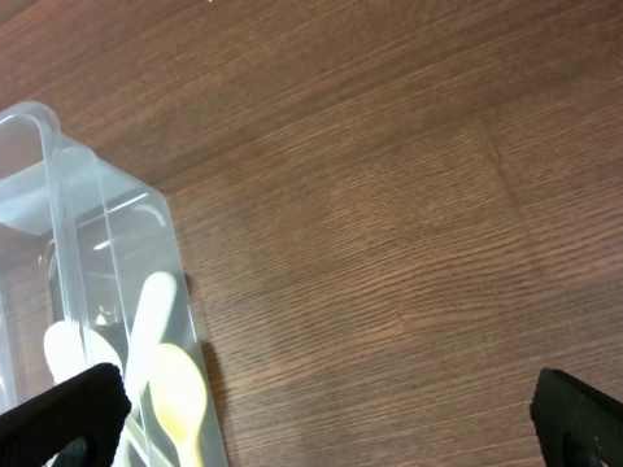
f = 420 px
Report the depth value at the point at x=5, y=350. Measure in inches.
11.9 in

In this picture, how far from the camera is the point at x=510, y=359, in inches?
7.9 in

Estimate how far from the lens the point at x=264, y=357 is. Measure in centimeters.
24.1 cm

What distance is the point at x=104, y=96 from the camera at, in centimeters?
32.9 cm

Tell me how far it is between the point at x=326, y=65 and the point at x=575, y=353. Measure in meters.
0.217 m

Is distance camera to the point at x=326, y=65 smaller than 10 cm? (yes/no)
no

